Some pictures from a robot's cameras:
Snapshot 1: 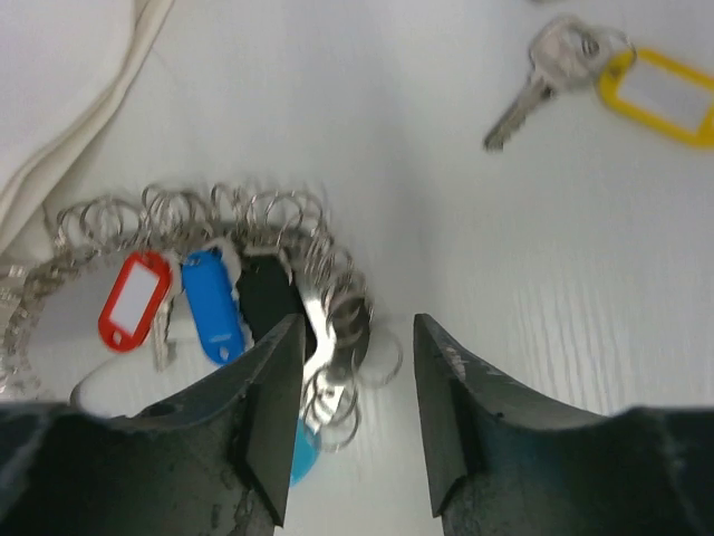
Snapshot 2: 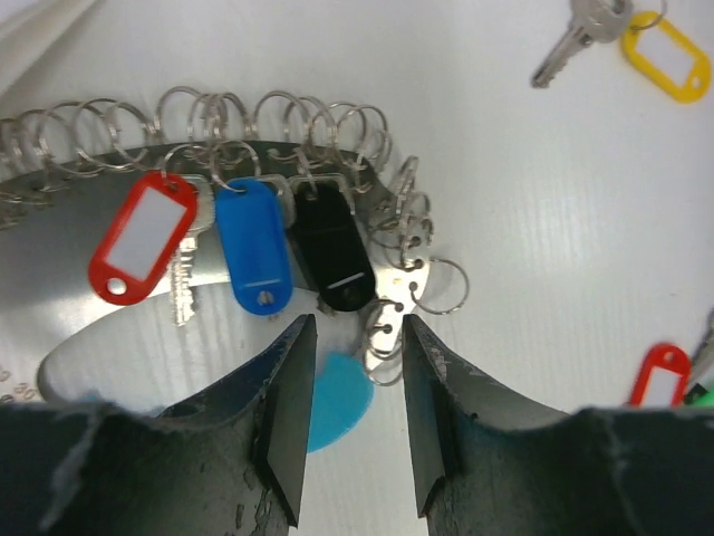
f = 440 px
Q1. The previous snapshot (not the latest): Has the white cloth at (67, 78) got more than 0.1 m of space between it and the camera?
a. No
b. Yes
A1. b. Yes

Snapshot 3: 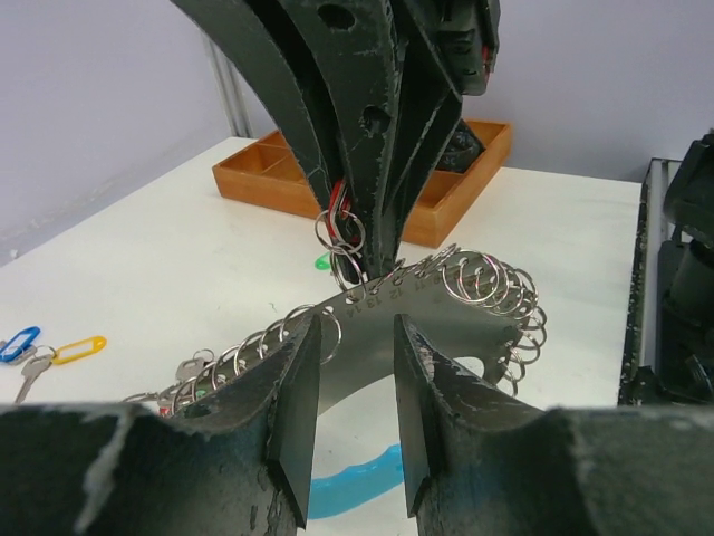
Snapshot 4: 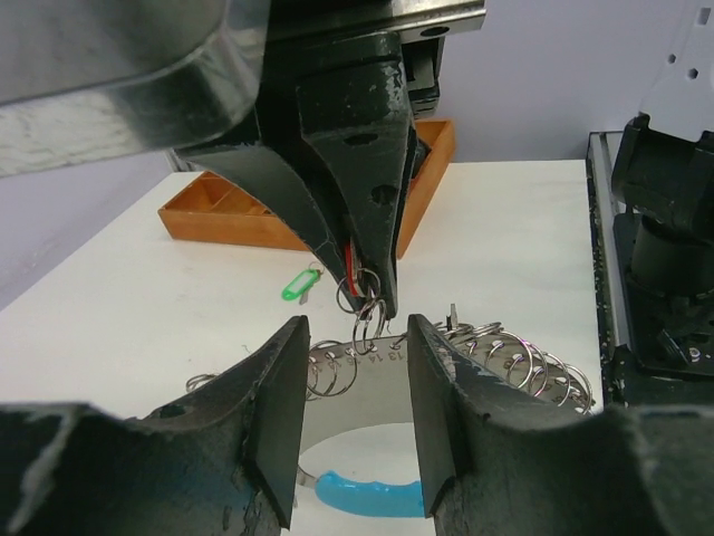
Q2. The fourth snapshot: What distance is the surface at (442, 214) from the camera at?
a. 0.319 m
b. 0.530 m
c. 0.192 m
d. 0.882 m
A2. b. 0.530 m

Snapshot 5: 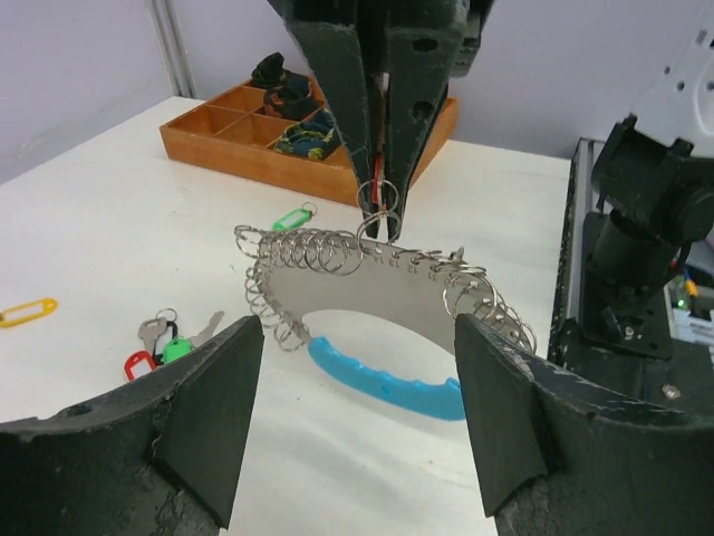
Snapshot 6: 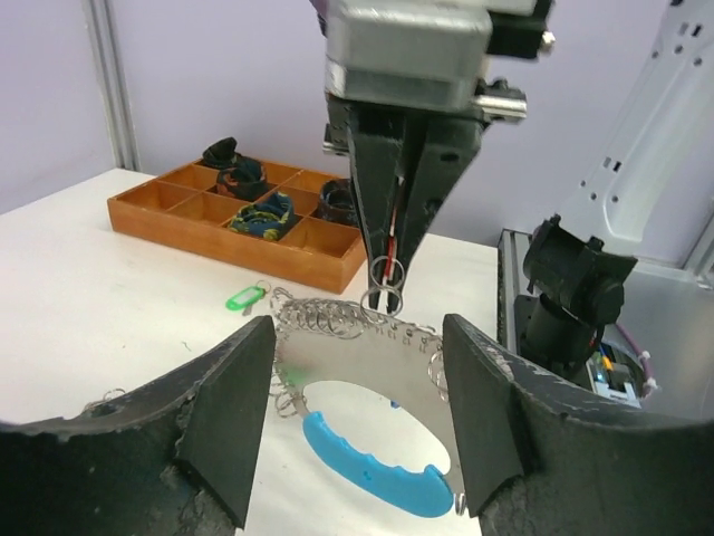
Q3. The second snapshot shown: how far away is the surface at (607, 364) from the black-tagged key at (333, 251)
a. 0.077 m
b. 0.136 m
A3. b. 0.136 m

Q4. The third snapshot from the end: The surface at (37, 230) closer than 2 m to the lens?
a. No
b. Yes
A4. b. Yes

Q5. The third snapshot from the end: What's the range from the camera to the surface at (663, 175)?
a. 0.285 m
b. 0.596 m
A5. a. 0.285 m

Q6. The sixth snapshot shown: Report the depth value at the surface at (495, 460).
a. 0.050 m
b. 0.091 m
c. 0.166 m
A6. b. 0.091 m

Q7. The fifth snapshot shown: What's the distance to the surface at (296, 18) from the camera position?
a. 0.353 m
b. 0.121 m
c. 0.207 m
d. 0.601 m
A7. b. 0.121 m

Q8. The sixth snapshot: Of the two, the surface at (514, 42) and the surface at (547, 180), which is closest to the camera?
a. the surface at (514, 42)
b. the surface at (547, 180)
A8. a. the surface at (514, 42)

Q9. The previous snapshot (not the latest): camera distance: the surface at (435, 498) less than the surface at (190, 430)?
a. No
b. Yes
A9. a. No

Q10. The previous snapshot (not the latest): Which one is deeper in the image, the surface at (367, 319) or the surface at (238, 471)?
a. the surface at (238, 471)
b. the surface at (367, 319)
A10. b. the surface at (367, 319)

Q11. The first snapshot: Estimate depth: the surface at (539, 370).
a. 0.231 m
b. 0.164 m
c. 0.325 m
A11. b. 0.164 m

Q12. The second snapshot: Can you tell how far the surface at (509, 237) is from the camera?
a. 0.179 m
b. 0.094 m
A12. a. 0.179 m

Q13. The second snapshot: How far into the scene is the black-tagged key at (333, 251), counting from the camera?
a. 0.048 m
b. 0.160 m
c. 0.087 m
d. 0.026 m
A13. b. 0.160 m

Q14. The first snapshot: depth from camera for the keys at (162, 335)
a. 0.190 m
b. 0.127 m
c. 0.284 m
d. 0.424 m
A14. a. 0.190 m

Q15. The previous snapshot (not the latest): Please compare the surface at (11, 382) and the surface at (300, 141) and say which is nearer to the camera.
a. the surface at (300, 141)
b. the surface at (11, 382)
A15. b. the surface at (11, 382)

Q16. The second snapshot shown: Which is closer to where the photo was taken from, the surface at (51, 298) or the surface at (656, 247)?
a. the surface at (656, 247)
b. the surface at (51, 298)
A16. b. the surface at (51, 298)

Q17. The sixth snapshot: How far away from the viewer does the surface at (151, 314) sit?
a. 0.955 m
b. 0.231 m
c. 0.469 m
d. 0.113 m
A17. c. 0.469 m

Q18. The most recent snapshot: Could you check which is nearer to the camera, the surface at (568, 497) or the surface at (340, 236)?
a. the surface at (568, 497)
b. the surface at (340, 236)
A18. a. the surface at (568, 497)

